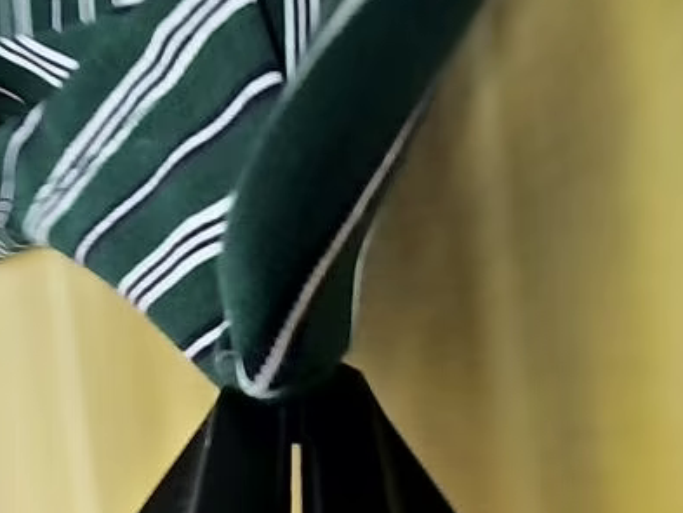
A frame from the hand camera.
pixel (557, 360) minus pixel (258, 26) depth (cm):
-2.1
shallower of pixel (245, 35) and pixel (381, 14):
pixel (381, 14)
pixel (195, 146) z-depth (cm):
12.5
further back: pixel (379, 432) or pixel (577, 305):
pixel (577, 305)
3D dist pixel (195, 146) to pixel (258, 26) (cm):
2.9
